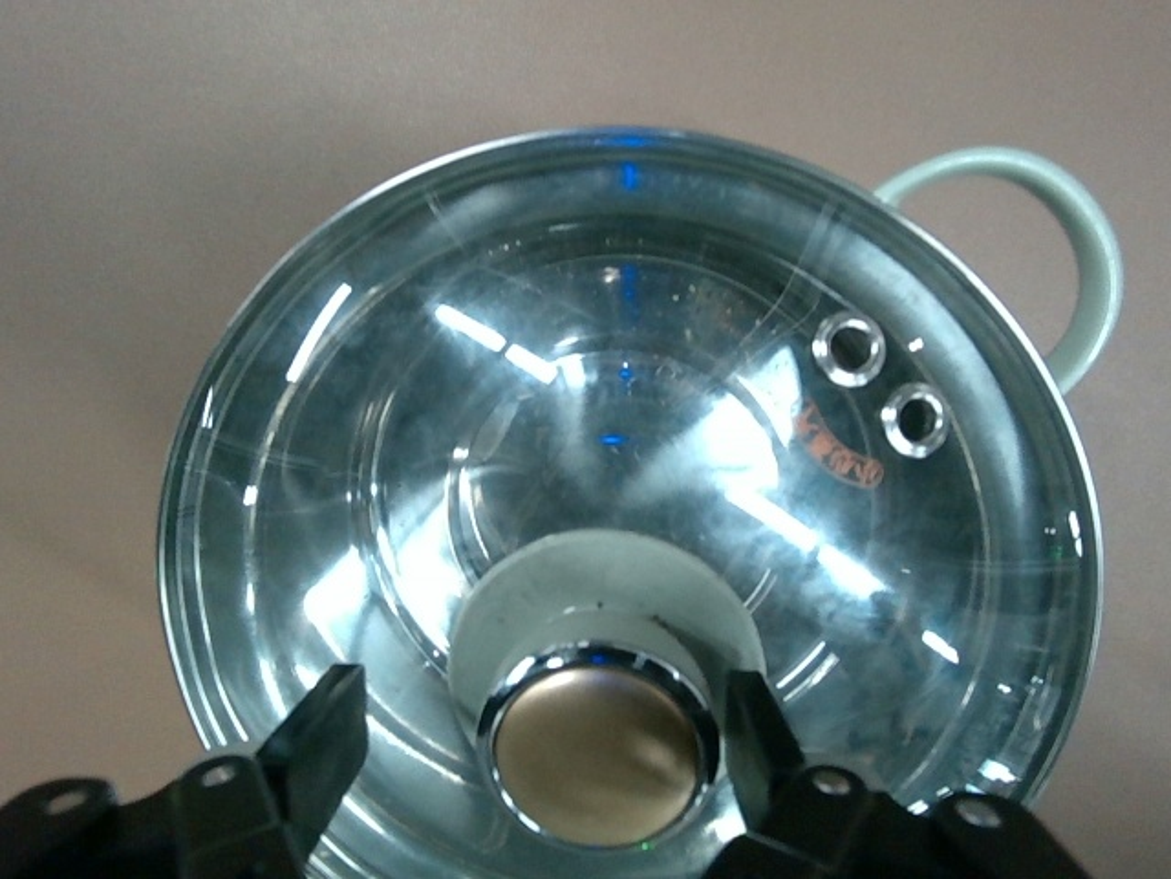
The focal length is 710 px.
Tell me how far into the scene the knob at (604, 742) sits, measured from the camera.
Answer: Close to 0.124 meters.
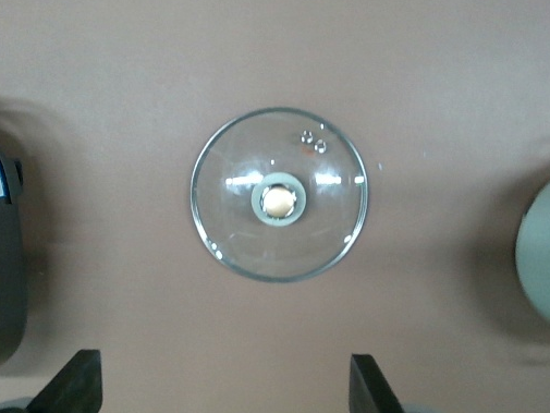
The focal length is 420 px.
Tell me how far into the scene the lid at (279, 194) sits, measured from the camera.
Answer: Close to 0.526 meters.
